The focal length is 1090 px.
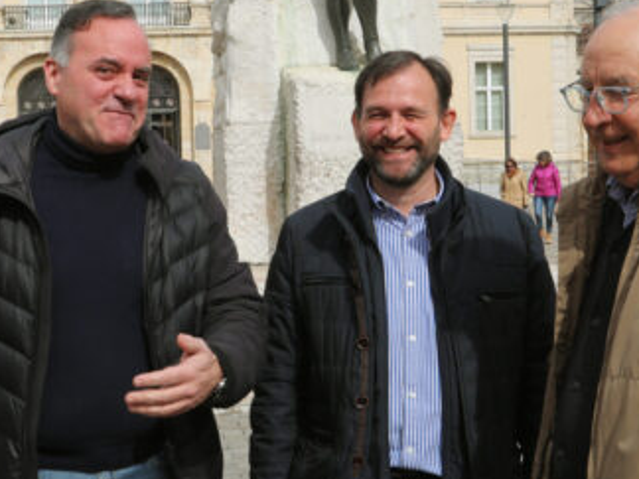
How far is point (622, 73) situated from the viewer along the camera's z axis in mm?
2153

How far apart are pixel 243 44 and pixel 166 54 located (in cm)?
2958

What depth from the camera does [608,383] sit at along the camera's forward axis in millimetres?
2085

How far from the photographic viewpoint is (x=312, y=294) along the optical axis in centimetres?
258

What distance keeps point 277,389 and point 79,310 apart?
1.68ft

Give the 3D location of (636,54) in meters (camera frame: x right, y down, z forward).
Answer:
(0.60, -0.35, 2.15)

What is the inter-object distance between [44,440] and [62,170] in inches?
24.0

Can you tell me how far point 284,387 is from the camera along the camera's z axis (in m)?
2.59

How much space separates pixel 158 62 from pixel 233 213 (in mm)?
30141

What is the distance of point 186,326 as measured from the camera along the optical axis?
2481mm

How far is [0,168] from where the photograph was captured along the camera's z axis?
93.4 inches

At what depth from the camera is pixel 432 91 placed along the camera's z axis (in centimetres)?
259

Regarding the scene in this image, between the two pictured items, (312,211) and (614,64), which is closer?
(614,64)

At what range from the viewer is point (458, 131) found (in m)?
8.92

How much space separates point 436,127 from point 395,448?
2.48 ft

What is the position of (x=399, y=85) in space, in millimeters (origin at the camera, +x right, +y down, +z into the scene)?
(183, -357, 2571)

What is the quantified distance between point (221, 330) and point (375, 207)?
0.48m

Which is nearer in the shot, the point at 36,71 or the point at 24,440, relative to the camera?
the point at 24,440

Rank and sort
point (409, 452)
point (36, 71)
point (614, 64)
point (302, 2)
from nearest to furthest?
point (614, 64) < point (409, 452) < point (302, 2) < point (36, 71)

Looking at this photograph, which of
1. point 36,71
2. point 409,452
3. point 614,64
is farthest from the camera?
point 36,71

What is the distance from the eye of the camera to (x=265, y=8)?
8.27 m

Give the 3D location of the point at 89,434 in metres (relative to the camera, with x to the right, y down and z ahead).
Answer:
(-0.50, 0.43, 2.37)
